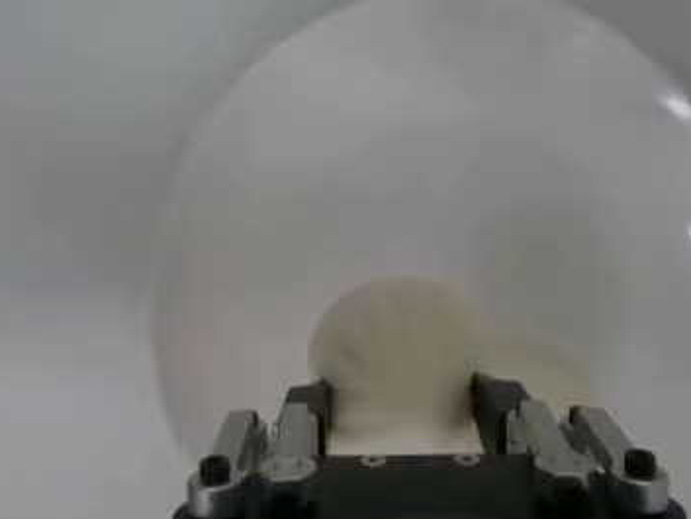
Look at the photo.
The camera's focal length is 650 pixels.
- Which is closer: point (192, 265), point (447, 394)? Answer in a sentence.
- The nearer one is point (447, 394).
- Tell me how far into the scene point (196, 300) sits, measured from the camera. Use inches. Tell me briefly.
- Approximately 12.6 inches.
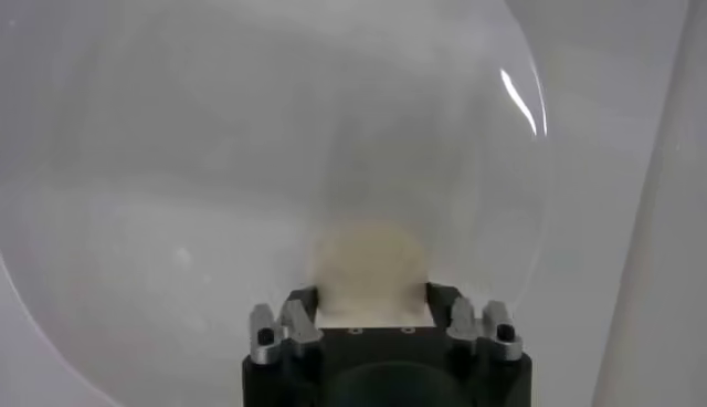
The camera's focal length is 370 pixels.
- Which is closer: point (542, 232), point (681, 362)? Answer in a sentence.
- The nearer one is point (542, 232).
- Tell me how far into the scene point (678, 249) sits, measured from the camera. Use inches. Tell me briefly.
- Approximately 12.5 inches.
